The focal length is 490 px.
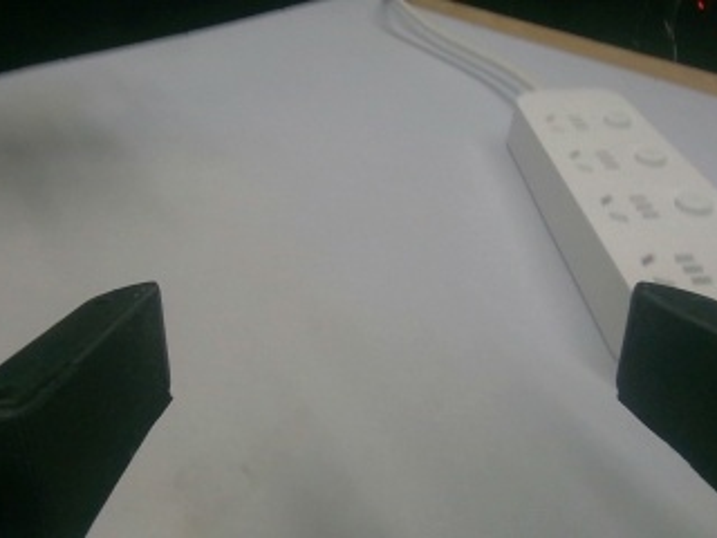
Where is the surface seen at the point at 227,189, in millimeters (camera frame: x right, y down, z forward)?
(-82, -50, 301)

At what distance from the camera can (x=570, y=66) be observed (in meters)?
0.426

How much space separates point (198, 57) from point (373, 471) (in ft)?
1.474

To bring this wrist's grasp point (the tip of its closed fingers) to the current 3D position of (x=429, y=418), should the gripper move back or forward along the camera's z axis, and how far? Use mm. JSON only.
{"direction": "forward", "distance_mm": 70}

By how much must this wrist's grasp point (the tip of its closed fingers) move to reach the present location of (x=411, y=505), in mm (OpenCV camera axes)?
(13, 71, 47)

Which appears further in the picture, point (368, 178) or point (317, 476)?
point (368, 178)

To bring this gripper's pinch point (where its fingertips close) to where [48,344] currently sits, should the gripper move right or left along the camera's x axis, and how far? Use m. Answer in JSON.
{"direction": "left", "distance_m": 0.049}

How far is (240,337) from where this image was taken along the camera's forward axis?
0.697 feet

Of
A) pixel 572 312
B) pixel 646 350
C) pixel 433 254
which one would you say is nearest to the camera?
pixel 646 350

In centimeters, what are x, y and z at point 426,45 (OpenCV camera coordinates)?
(6.7, -21.9, 48.0)

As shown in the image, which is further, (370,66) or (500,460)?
(370,66)

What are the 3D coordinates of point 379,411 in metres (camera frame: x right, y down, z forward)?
(0.008, 0.054, 0.185)

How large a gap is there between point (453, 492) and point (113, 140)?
0.332 m

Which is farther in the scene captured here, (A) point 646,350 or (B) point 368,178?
(B) point 368,178

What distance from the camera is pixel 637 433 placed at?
17.7 cm

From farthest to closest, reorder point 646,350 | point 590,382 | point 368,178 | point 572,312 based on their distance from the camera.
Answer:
point 368,178 → point 572,312 → point 590,382 → point 646,350

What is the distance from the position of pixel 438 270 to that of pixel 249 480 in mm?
130

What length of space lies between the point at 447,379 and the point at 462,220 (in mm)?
105

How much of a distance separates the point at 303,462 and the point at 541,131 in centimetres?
21.8

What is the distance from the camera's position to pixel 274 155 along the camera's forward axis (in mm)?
330

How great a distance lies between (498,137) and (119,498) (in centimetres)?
30.1

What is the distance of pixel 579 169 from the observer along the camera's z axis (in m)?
0.248

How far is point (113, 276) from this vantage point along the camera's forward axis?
9.58 inches

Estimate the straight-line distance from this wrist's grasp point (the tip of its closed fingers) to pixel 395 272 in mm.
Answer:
130

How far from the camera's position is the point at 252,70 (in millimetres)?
446

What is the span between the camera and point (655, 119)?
13.67 inches

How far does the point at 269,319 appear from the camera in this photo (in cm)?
22.0
